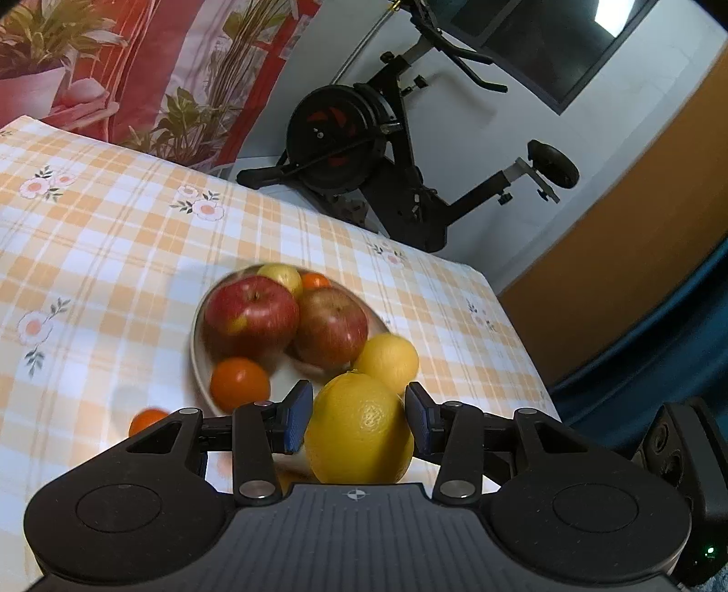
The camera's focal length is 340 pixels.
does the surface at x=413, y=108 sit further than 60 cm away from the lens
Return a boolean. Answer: true
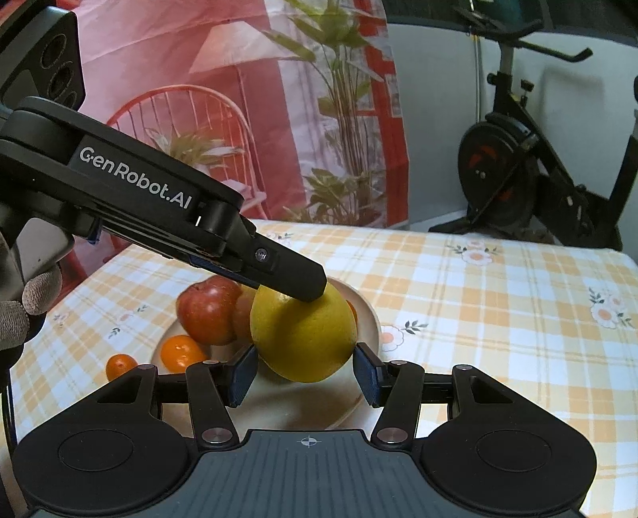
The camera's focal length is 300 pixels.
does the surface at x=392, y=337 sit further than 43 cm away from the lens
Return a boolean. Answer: false
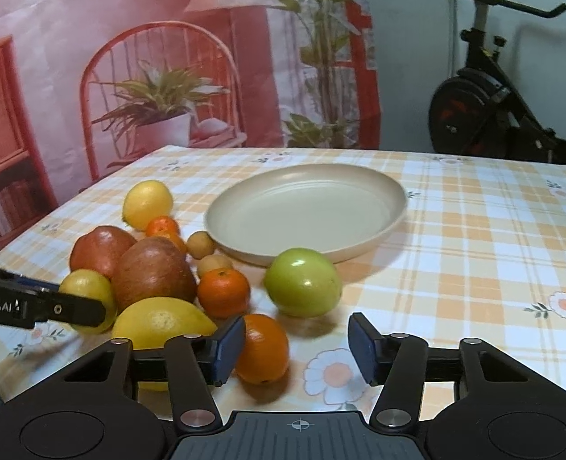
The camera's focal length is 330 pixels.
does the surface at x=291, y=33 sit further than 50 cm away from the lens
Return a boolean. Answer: true
